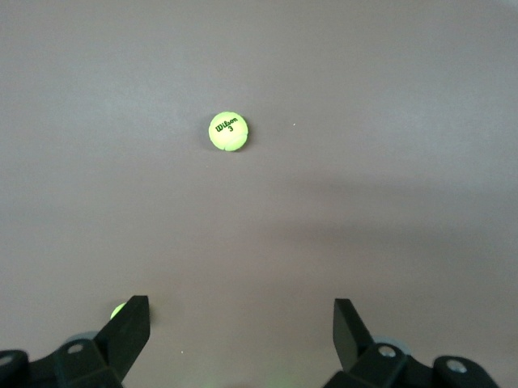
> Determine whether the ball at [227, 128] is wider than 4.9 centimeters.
yes
